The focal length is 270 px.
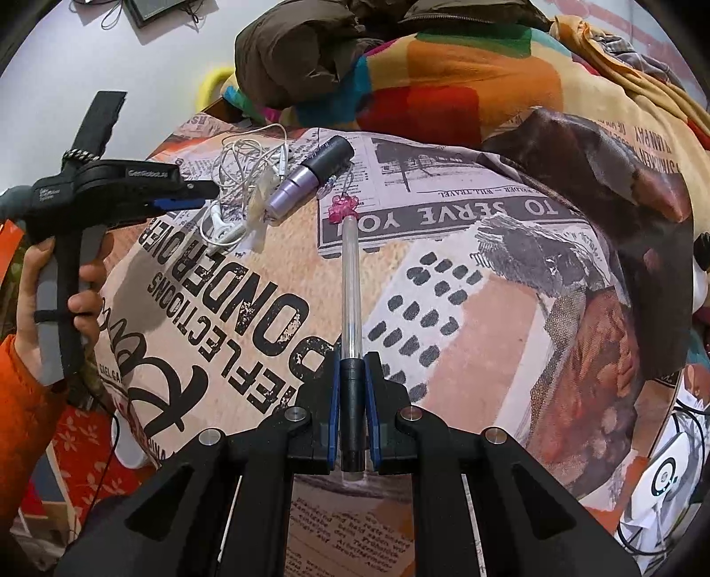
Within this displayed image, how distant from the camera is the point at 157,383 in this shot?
16.7cm

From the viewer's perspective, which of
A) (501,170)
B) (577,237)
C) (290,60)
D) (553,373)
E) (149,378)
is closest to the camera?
(553,373)

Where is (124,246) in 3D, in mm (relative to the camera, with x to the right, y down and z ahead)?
(-317, -68, 293)

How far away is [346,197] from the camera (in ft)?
0.647

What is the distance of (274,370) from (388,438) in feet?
0.325

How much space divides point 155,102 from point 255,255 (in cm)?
124.9

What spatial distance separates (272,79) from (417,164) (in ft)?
0.734

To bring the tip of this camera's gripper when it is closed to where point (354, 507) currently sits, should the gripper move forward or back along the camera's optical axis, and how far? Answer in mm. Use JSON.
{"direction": "back", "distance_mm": 26}

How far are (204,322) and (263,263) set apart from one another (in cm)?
6.2

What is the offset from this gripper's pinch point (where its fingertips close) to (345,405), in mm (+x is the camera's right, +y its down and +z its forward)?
(-1, 7, -29)

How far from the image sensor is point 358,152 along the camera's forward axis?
23.1cm

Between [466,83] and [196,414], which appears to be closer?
[196,414]

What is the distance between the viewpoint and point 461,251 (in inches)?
6.16

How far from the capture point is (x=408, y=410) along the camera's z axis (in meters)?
0.074

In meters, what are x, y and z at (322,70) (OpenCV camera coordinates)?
(-0.027, -0.260, 0.240)

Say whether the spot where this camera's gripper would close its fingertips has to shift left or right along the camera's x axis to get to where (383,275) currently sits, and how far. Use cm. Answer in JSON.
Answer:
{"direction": "right", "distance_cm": 2.1}

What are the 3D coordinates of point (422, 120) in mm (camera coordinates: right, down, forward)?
(89, -203, 267)

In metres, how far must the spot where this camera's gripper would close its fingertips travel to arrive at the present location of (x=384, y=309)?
0.041

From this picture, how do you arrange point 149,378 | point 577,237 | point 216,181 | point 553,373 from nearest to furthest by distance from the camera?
point 553,373
point 577,237
point 149,378
point 216,181

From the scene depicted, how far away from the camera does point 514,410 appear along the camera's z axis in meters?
0.107

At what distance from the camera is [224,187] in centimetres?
26.6

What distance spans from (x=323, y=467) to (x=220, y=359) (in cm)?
12.7

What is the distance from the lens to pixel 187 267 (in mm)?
217

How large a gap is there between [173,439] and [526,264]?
10.14 inches

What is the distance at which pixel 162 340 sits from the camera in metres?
0.185

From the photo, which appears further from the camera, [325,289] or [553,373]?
[325,289]
